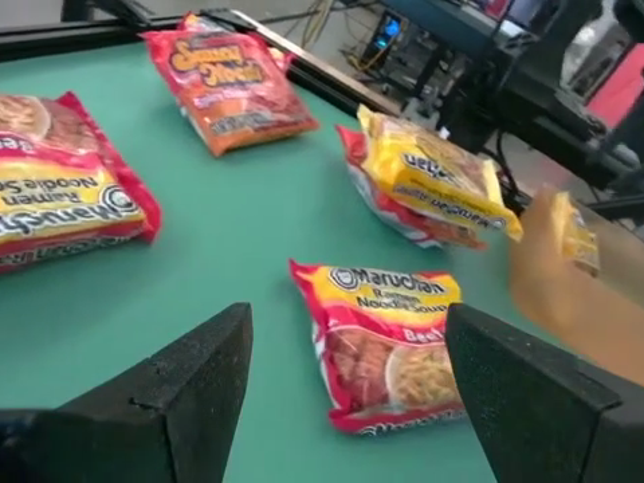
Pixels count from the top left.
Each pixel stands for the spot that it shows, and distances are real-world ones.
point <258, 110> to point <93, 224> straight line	9 inches
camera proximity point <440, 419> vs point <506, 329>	point <506, 329>
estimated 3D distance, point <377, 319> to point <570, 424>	8 inches
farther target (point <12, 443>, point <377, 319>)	point <377, 319>
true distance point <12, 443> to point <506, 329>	3 inches
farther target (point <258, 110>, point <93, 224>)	point <258, 110>
